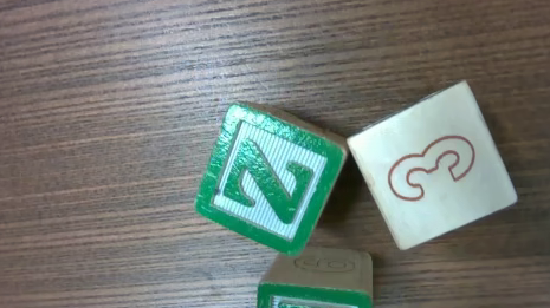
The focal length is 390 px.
Side to side, the width of the pale whitish block seen at (x=425, y=154) is about 29 millimetres.
The green-faced cube seen at (x=278, y=159) lies at roughly 91 millimetres from the camera.
The distance between the lens and the pale whitish block seen at (x=425, y=154) is 86 millimetres.
